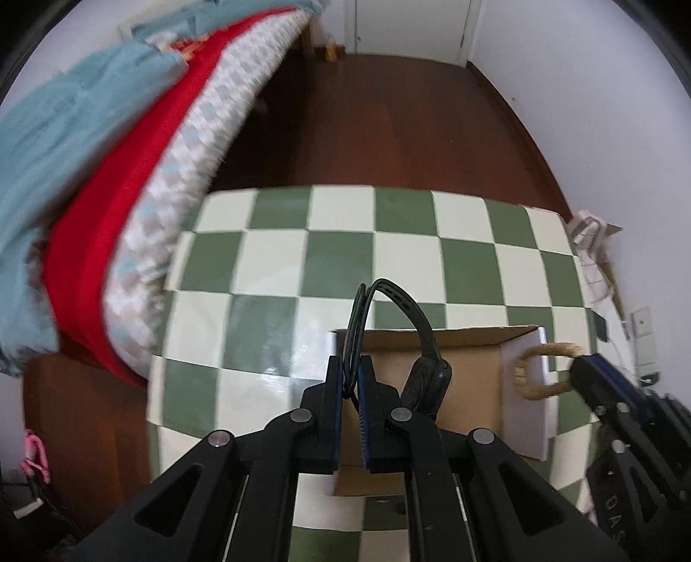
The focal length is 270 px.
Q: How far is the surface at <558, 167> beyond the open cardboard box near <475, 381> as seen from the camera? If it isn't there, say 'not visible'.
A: approximately 22.0in
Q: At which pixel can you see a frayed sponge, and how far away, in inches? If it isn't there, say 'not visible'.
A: not visible
